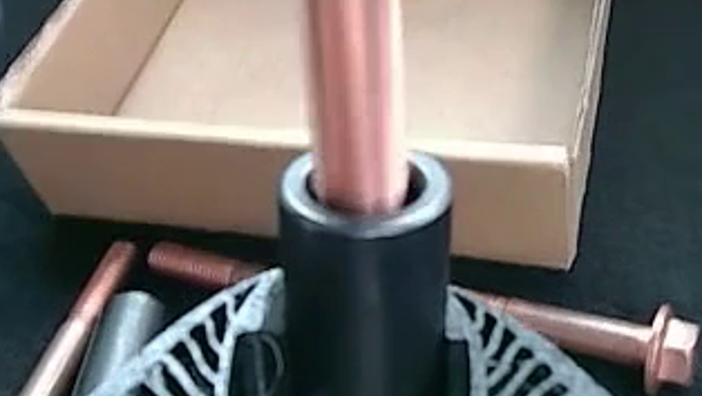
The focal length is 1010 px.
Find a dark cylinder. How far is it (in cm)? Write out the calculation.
Position in the image: (119, 336)
Edge pixels: (76, 380), (152, 295)
Apparent size = sqrt((152 - 76)^2 + (380 - 295)^2) = 114 px
Physical size ≈ 2.7 cm
Depth = focal length * physical size / apparent size = 1010 * 2.7 / 114 = 23.9 cm
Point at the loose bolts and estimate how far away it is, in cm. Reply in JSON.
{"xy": [575, 332], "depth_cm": 24.6}
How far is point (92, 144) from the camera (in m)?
0.265
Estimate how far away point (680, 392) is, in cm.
24.5
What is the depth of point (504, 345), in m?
0.116
